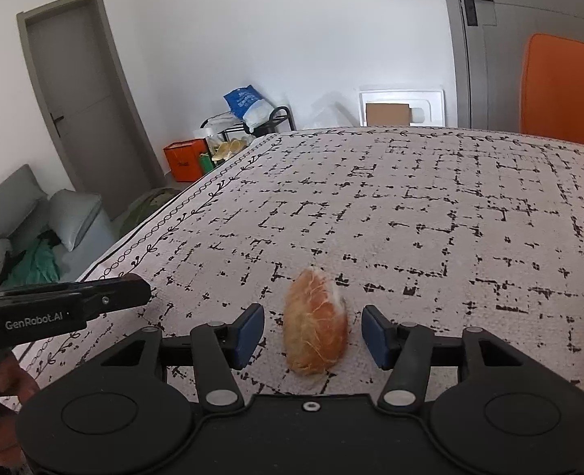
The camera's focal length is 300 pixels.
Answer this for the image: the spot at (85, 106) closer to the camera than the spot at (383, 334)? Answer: No
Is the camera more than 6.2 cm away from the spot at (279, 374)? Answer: Yes
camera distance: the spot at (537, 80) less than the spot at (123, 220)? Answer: Yes
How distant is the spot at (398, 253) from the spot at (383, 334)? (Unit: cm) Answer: About 11.0 cm
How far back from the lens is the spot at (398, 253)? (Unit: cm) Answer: About 19.6 cm
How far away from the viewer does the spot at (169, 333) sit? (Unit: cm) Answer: About 19.4 cm
